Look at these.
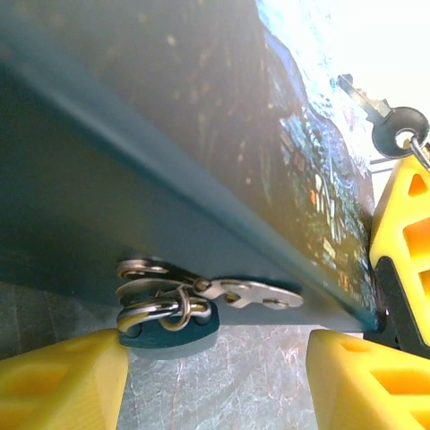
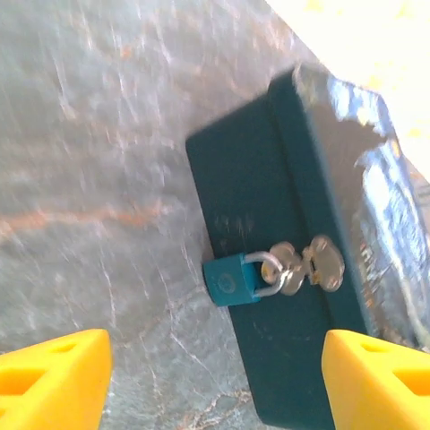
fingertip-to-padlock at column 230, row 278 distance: 7.9 centimetres.
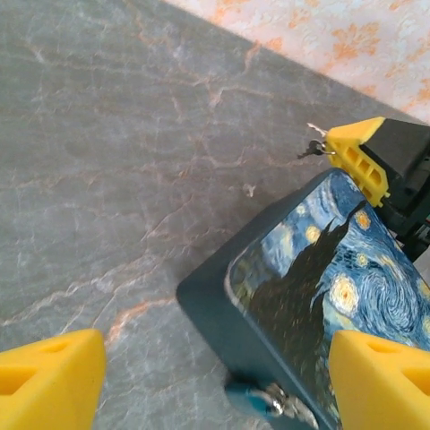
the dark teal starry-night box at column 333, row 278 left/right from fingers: 6.8 centimetres to the right.
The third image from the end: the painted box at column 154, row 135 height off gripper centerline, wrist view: 6.3 centimetres up.
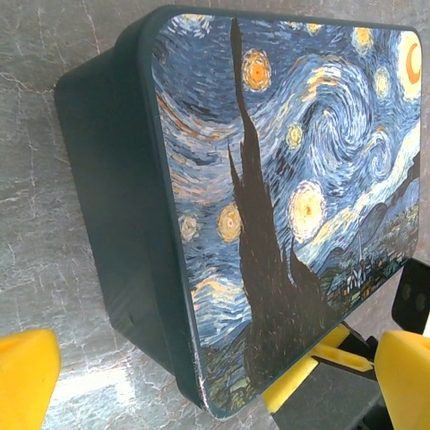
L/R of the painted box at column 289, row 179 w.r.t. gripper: Right.
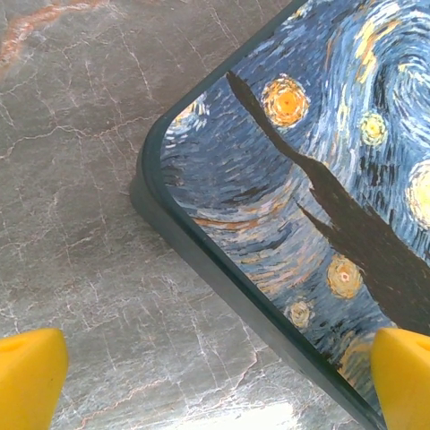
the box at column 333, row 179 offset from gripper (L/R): 3.0 centimetres to the right.
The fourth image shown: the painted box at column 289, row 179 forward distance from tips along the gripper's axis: 4.9 centimetres.
